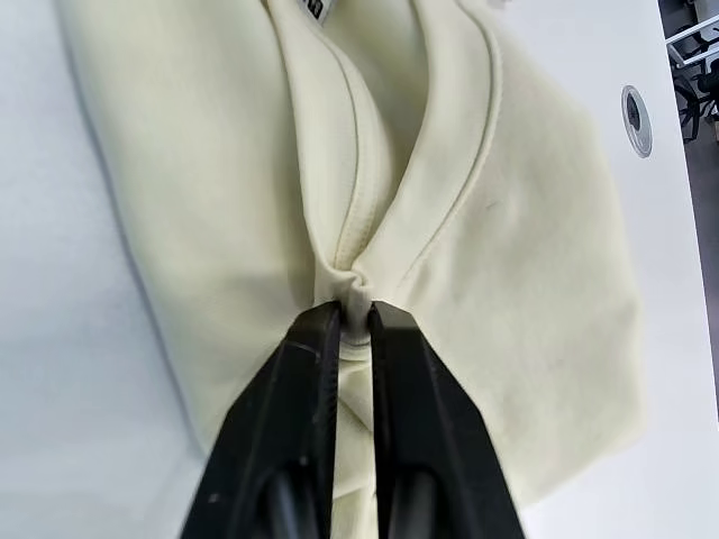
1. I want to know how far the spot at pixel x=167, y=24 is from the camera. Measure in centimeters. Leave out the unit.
9.8
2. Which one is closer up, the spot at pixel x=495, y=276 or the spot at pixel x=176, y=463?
spot at pixel x=176, y=463
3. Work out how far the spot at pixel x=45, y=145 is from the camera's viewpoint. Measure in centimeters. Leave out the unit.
8.9
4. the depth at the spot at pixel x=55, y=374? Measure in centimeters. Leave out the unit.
8.8
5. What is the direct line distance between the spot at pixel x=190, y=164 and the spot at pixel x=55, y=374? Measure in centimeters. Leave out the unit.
6.6
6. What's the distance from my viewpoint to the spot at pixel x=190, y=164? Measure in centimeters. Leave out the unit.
9.7
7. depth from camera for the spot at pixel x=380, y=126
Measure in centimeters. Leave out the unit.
10.8
